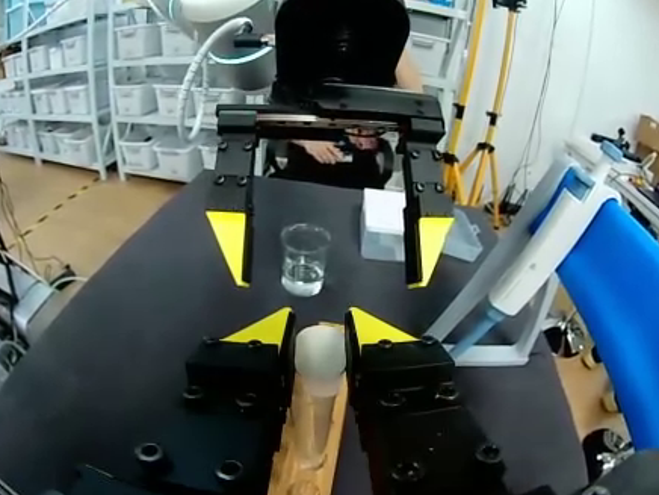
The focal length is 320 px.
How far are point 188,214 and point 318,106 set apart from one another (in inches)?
19.17

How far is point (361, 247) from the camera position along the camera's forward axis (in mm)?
530

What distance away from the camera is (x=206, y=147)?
1.914 meters

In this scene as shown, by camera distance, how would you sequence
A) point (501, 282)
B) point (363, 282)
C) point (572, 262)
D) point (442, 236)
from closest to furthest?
point (442, 236), point (572, 262), point (501, 282), point (363, 282)

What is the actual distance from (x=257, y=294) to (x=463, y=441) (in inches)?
15.58

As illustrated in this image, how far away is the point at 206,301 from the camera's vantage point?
408 millimetres

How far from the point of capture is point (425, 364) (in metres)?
0.081

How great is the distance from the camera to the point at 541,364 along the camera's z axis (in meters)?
0.350

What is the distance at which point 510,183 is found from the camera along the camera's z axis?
7.438 feet

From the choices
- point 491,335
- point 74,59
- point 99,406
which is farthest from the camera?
point 74,59

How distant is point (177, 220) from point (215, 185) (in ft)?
1.493

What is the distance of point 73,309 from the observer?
33.6 centimetres

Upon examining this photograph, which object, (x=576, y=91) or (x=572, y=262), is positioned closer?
(x=572, y=262)

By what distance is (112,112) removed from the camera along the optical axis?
1.794 meters

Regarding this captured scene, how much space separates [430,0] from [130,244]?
71.33 inches

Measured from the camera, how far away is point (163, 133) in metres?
2.076

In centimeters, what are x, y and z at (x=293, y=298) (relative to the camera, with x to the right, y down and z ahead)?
(-4.8, 7.1, 43.5)

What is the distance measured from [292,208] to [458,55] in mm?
1638

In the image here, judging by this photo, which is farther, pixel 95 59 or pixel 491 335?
pixel 95 59

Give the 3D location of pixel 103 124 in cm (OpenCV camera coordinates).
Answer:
(-189.6, -94.1, 202.5)

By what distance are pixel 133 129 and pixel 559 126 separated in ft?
11.429

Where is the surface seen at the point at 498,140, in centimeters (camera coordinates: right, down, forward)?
(129.5, -76.9, 208.6)
